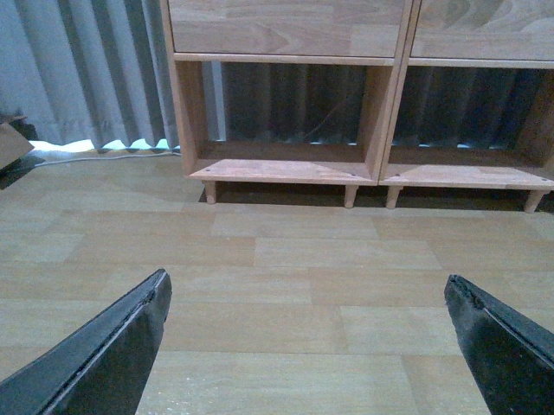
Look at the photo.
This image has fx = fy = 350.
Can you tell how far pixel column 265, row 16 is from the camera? 806mm, roughly.
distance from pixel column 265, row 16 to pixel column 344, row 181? They're about 506mm apart.
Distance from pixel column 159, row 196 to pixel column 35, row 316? Approximately 526mm.
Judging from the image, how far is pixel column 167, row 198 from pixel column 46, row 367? 1150mm
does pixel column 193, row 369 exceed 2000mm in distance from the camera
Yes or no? no
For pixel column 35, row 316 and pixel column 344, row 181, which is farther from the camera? That's pixel column 344, row 181.
